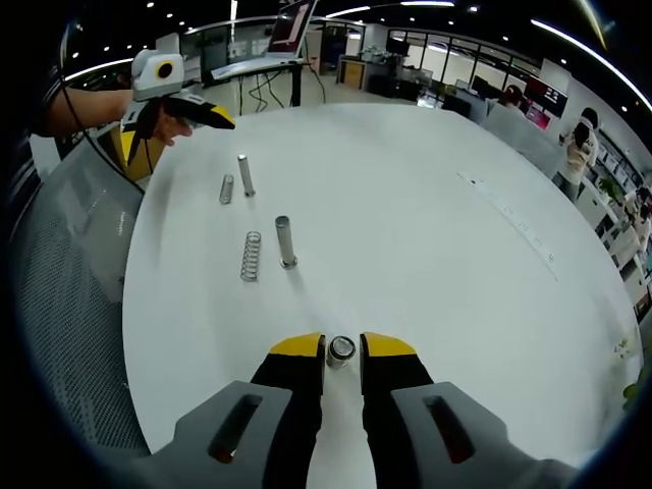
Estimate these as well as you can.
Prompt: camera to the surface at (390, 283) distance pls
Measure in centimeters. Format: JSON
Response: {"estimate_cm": 19.9}

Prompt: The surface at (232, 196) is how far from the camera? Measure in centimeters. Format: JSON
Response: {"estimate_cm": 27.1}

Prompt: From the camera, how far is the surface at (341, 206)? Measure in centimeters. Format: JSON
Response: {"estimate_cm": 26.8}

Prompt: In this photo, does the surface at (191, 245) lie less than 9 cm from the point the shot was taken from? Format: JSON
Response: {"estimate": false}

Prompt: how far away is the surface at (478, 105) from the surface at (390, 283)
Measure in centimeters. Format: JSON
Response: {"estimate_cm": 466.6}

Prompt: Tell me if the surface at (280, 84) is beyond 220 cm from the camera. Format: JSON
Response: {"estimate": true}

